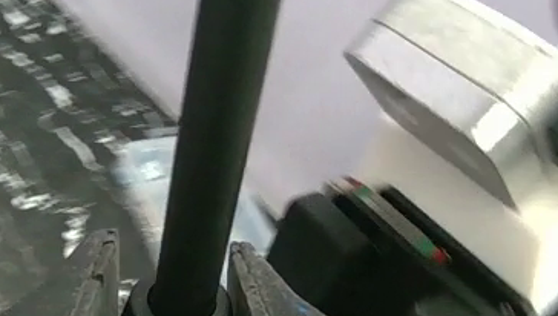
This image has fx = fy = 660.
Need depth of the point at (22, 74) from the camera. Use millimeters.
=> 690 mm
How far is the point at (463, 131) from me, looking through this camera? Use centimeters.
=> 13.8 cm
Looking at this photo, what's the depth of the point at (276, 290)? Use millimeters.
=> 110 mm
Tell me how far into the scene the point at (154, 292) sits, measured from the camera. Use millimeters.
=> 111 mm
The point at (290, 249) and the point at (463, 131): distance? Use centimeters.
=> 6.4 cm
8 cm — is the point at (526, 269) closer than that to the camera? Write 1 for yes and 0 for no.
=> 0
